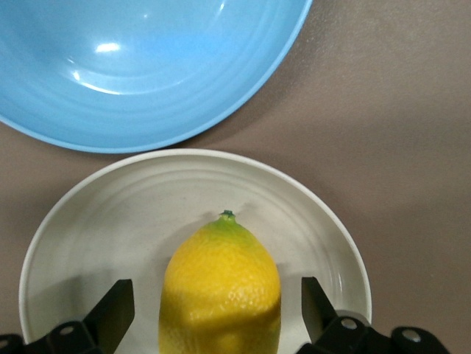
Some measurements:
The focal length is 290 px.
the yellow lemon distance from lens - 11.9 cm
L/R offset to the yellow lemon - right: 0.4 cm
